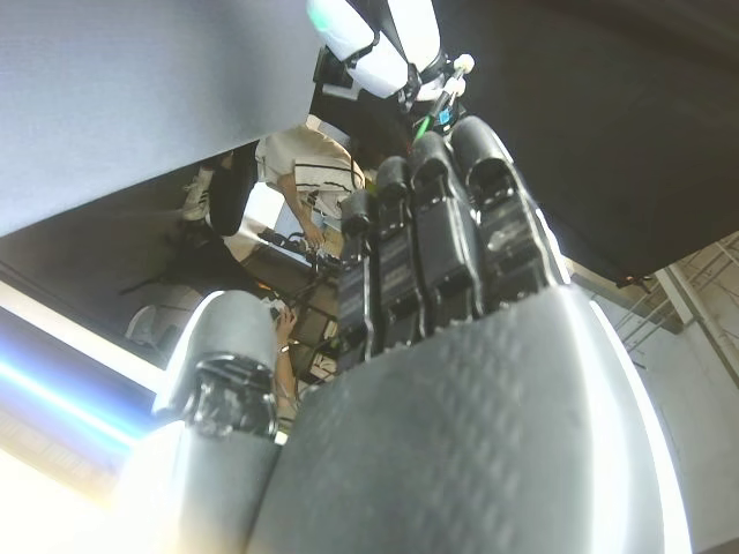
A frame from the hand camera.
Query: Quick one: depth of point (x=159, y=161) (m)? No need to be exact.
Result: Approx. 0.46 meters.
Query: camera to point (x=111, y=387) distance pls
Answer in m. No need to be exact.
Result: Approx. 0.48 meters.
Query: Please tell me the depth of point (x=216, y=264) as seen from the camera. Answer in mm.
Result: Approx. 2327 millimeters.
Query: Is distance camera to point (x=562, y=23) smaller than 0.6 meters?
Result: Nope.
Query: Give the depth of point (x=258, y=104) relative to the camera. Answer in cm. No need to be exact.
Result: Approx. 62 centimeters.
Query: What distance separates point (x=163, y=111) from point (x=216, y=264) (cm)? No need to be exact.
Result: Approx. 208 centimeters.
